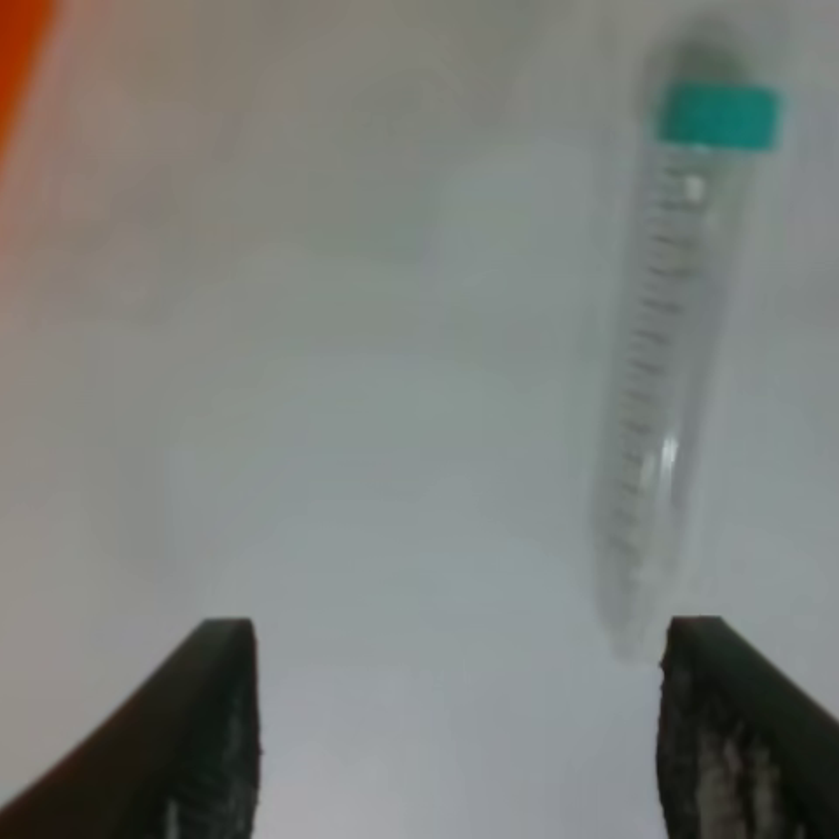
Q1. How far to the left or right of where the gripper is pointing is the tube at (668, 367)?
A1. Right 5.2 cm.

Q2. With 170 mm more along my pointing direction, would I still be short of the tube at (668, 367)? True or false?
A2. False.

